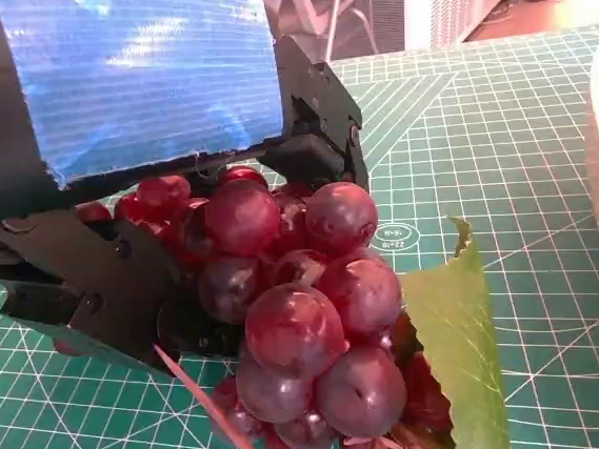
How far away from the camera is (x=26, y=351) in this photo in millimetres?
163

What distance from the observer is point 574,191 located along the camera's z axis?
17.4 cm

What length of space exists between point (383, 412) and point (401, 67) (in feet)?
0.83

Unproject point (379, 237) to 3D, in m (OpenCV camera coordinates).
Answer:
(0.034, 0.005, 0.175)

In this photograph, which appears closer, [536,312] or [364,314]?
[364,314]

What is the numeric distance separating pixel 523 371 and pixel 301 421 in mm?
75

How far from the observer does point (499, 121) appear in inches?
8.65

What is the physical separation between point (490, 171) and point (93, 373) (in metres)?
0.19

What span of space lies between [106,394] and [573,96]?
0.863ft

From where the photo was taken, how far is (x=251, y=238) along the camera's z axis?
9.7 centimetres

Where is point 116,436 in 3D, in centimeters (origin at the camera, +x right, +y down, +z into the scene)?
(-6.0, 6.9, 13.1)

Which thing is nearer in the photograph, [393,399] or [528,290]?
[393,399]

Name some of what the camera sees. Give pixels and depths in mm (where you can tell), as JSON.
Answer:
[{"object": "dull soft leaf", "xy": [458, 350]}, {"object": "grapes", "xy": [306, 308], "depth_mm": 81}]

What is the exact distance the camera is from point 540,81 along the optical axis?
0.788ft

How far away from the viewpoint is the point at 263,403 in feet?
0.28

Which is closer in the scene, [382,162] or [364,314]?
[364,314]

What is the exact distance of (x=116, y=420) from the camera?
13.5 cm

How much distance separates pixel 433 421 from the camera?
0.09 metres
